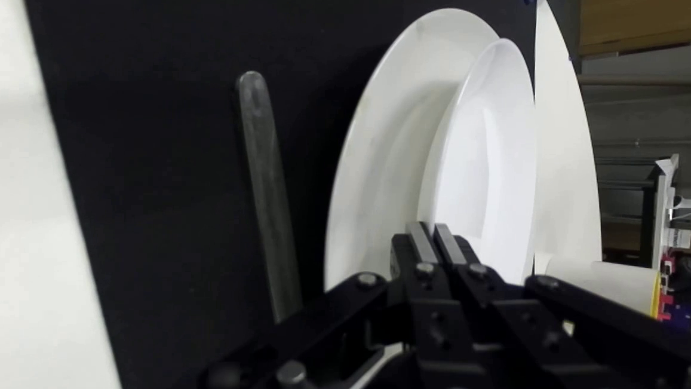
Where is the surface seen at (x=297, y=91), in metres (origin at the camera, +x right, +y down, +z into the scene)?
(-0.019, -0.041, 0.166)

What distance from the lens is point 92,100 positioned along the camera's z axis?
11.3cm

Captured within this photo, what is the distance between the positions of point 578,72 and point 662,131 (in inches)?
32.55

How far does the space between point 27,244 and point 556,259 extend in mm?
474

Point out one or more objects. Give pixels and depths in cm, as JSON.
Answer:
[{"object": "flat metal utensil", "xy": [270, 195], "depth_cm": 15.7}]

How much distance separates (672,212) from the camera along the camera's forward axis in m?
1.847

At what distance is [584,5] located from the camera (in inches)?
126.13

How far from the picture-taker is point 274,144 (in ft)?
0.512

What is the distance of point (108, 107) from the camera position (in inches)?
4.57

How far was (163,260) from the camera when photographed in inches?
5.13

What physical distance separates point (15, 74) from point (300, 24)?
98mm

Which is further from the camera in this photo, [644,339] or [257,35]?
[257,35]

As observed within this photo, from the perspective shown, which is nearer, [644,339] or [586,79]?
[644,339]

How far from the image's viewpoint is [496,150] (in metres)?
0.281

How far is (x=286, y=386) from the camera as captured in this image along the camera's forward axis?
0.266 feet

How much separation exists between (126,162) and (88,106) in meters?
0.018

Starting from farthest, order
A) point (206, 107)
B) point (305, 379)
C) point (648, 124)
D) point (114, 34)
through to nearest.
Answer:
point (648, 124), point (206, 107), point (114, 34), point (305, 379)

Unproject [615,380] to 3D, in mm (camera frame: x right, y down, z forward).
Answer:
(49, 34, 74)
